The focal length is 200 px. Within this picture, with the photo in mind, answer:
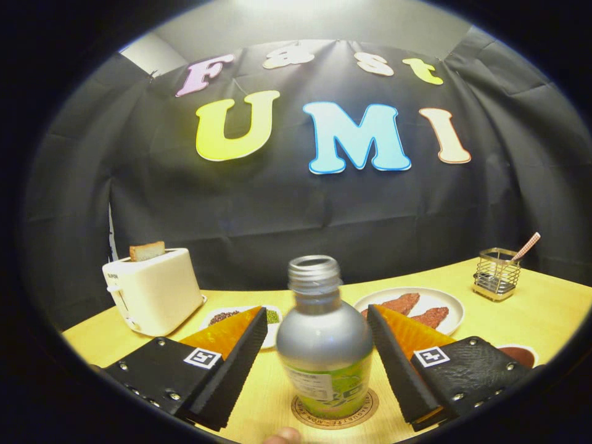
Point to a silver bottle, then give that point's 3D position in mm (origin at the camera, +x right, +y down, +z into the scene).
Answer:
[323, 336], at (14, 77, 100)

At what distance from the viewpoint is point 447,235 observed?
0.529m

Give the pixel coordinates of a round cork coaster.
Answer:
(337,423)

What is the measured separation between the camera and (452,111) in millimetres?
515

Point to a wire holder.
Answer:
[496, 273]

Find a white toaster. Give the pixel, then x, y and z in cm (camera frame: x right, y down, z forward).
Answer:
[153,290], at (-25.9, 13.2, 27.4)

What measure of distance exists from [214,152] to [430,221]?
0.718 m

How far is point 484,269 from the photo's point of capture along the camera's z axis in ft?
0.968

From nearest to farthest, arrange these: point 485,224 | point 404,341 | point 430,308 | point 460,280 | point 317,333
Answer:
point 404,341 → point 317,333 → point 430,308 → point 460,280 → point 485,224

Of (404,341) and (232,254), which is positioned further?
(232,254)

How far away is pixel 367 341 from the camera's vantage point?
104 mm

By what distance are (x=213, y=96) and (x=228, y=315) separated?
2.651ft

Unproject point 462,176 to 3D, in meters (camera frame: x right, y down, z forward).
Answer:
(0.576, -0.195, 0.519)

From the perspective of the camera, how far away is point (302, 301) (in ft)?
0.377

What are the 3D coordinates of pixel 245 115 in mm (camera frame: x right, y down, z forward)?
(-174, -399, 561)

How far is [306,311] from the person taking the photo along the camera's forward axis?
115mm

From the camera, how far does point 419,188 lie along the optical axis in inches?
20.91

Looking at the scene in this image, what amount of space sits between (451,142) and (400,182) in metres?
0.320

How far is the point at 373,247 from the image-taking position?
0.543 m

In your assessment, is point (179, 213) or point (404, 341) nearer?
point (404, 341)

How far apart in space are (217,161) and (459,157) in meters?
0.824

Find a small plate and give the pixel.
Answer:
(271, 335)
